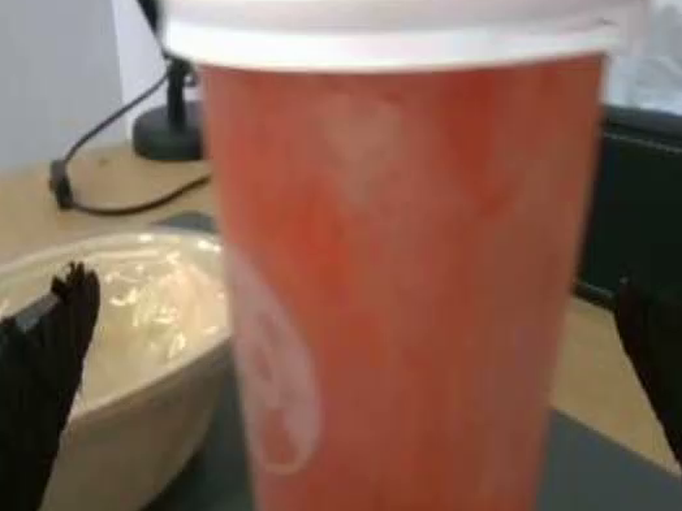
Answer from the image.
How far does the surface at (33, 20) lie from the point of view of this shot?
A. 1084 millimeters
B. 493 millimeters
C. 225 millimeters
A.
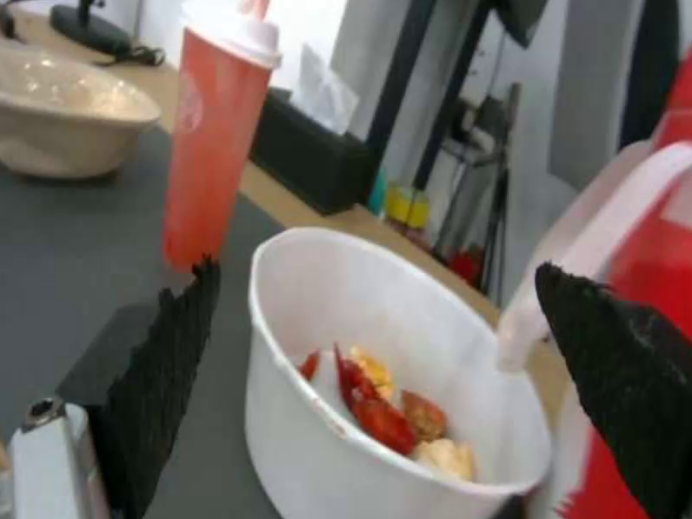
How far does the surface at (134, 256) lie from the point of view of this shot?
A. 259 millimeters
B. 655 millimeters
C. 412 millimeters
C.
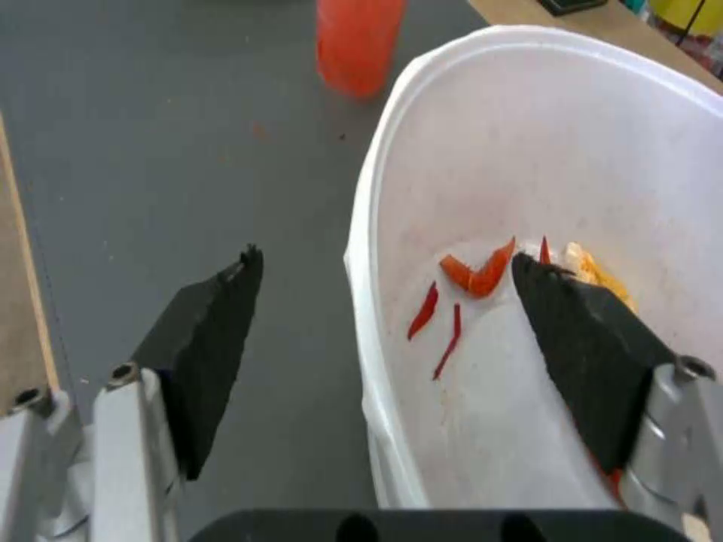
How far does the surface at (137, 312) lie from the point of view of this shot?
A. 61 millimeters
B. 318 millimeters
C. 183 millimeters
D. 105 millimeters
C.
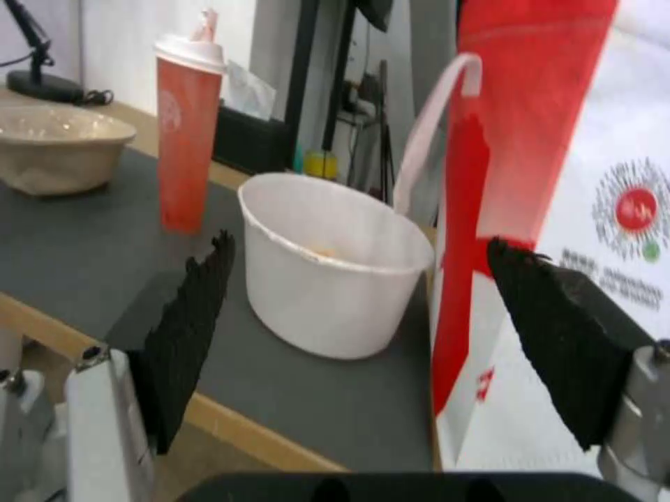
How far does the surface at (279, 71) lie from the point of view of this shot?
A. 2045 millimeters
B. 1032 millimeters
B.
